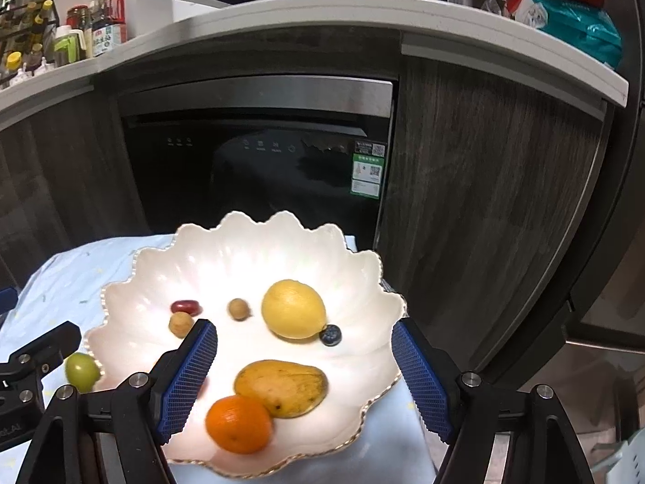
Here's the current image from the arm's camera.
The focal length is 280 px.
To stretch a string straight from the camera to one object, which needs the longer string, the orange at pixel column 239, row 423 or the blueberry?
the blueberry
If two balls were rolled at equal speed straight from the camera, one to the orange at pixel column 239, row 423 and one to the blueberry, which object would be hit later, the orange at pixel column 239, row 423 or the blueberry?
the blueberry
